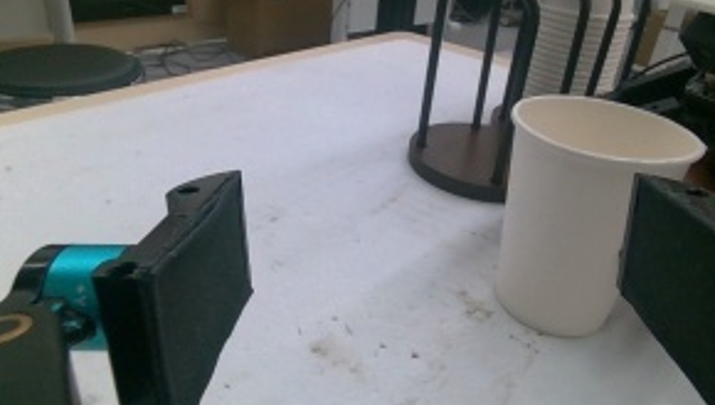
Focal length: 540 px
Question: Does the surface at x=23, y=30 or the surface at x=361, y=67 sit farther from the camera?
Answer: the surface at x=23, y=30

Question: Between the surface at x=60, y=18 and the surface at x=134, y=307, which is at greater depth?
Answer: the surface at x=60, y=18

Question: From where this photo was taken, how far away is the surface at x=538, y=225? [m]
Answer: 0.219 m

